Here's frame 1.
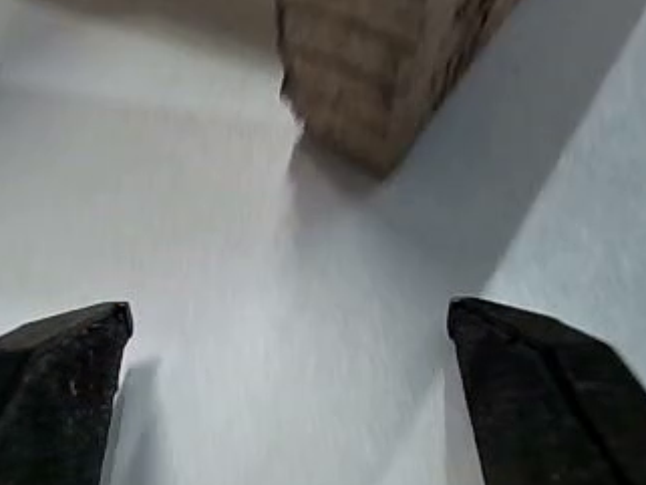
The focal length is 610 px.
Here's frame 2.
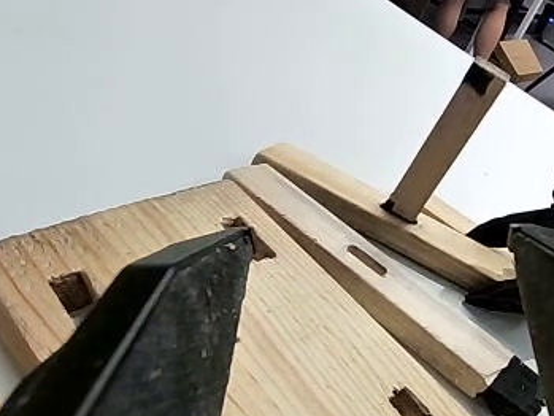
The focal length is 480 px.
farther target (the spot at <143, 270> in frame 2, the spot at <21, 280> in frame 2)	The spot at <21, 280> in frame 2.
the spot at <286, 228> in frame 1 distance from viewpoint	12.1 centimetres.
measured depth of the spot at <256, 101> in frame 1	14.1 centimetres.
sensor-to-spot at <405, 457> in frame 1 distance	9.5 centimetres.
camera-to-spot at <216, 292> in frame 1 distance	11.4 centimetres.
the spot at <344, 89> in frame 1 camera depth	11.4 centimetres.
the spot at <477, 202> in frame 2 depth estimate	42.4 centimetres.
